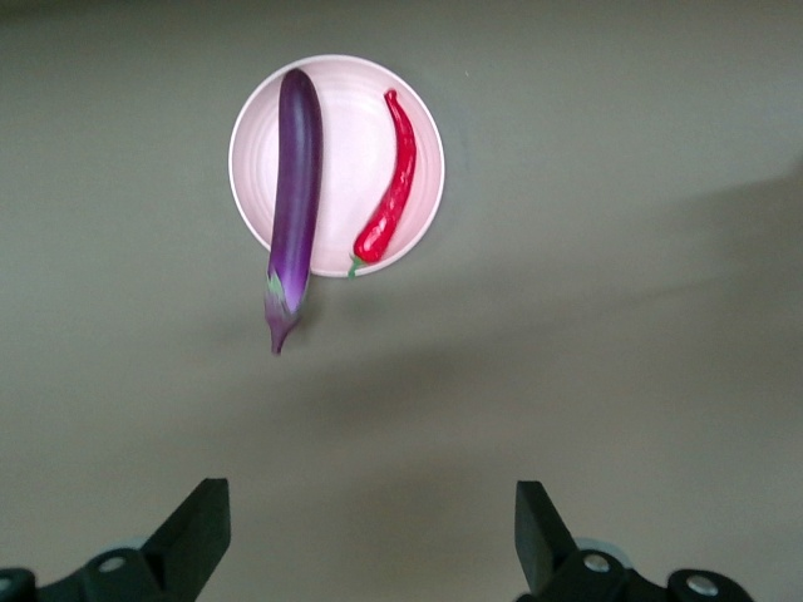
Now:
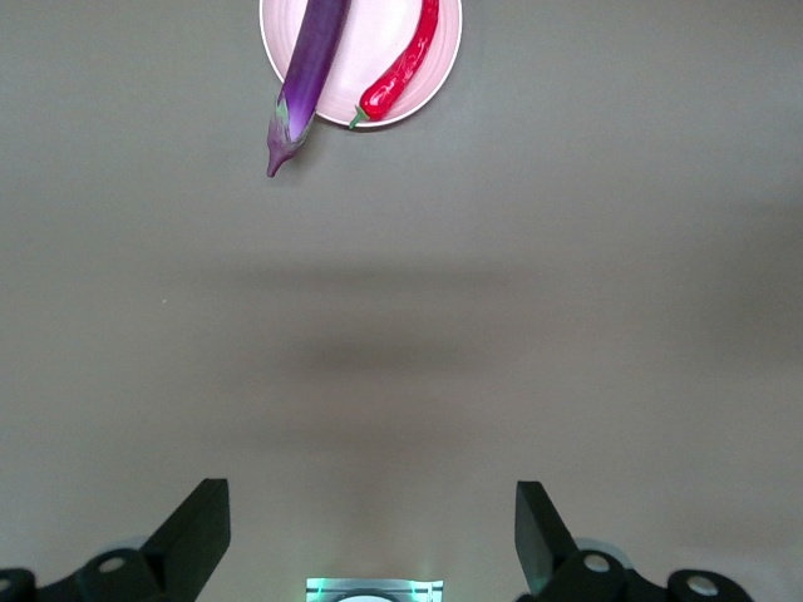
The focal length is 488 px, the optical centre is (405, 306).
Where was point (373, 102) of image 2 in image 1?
[367, 247]
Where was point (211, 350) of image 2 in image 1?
[249, 538]
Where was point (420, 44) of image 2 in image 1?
[403, 176]
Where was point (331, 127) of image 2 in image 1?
[329, 279]
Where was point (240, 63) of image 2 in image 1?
[221, 237]
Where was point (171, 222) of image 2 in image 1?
[181, 414]
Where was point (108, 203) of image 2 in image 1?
[112, 410]
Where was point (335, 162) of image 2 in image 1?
[341, 312]
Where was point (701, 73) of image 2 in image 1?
[703, 131]
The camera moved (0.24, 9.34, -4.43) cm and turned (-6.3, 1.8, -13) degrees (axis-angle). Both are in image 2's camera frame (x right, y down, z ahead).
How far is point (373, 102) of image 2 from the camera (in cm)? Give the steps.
In image 1: (367, 247)
Lens distortion: small
With the camera's turn undone = (367, 247) rotated by (6.3, -1.8, 13) degrees = (371, 183)
Parallax in y = 183 - 102 = 81 px
Pixels from centre = 183 - 306 = -123 px
Depth = (focal length * move down - pixels from centre * move ahead) / parallax = (488 * 9.34 - (-123) * (-4.43)) / 81 = (4557.92 - 544.89) / 81 = 4013.03 / 81 = 49.5 cm
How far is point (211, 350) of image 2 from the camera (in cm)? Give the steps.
In image 1: (249, 538)
Lens distortion: small
With the camera's turn undone = (249, 538) rotated by (6.3, -1.8, 13) degrees = (198, 437)
Parallax in y = 437 - 350 = 87 px
Pixels from centre = 437 - 306 = 131 px
Depth = (focal length * move down - pixels from centre * move ahead) / parallax = (488 * 9.34 - 131 * (-4.43)) / 87 = (4557.92 - (-580.33)) / 87 = 5138.25 / 87 = 59.1 cm
